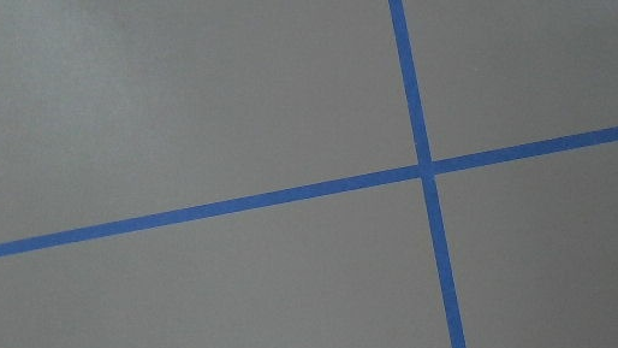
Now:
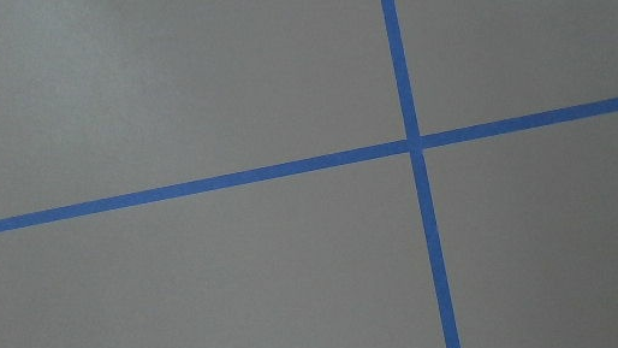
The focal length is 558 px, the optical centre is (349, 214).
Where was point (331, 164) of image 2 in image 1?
[341, 189]
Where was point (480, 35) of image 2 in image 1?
[492, 60]
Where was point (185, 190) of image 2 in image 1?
[192, 214]
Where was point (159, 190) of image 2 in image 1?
[165, 214]
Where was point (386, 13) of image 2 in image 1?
[397, 37]
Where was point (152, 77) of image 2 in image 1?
[158, 99]
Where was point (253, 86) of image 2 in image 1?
[261, 109]
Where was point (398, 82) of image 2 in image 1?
[409, 107]
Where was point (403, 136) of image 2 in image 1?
[414, 161]
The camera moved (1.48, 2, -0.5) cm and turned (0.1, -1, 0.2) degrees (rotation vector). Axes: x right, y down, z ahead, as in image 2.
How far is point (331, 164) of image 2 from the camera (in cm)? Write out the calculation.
Same point in image 1: (341, 189)
Lens distortion: small
Corrected for the turn = (341, 189) rotated by (-0.1, 1, -0.2) degrees = (351, 190)
Parallax in y = 190 − 164 = 26 px
Pixels from centre = 190 − 214 = -24 px
Depth = (focal length × move down − pixels from centre × move ahead) / parallax = (558 × 2 − (-24) × (-0.5)) / 26 = (1116 − 12) / 26 = 1104 / 26 = 42.5 cm
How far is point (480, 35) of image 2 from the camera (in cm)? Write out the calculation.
Same point in image 1: (492, 60)
Lens distortion: small
Corrected for the turn = (492, 60) rotated by (-0.1, 1, -0.2) degrees = (502, 60)
Parallax in y = 60 − 35 = 25 px
Pixels from centre = 60 − 214 = -154 px
Depth = (focal length × move down − pixels from centre × move ahead) / parallax = (558 × 2 − (-154) × (-0.5)) / 25 = (1116 − 77) / 25 = 1039 / 25 = 41.6 cm
